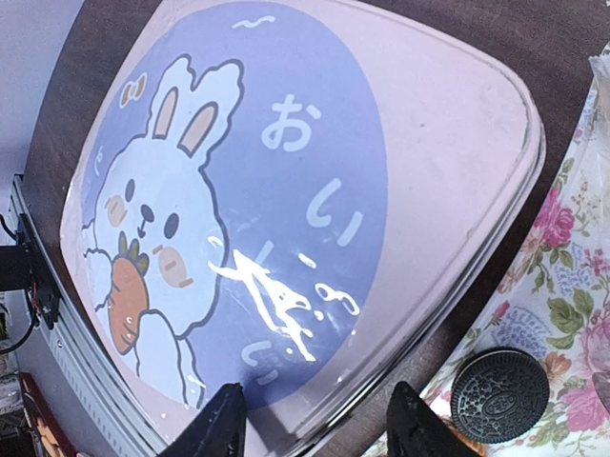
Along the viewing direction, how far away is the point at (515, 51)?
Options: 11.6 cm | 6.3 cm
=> 11.6 cm
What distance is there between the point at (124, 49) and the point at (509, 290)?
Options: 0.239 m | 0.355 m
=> 0.355 m
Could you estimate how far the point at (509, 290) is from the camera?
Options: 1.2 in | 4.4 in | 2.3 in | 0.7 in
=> 4.4 in
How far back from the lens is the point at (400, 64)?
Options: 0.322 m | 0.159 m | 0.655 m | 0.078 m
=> 0.078 m
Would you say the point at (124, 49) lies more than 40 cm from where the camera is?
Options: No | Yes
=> No
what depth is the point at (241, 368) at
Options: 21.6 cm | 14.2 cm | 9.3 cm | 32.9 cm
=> 9.3 cm
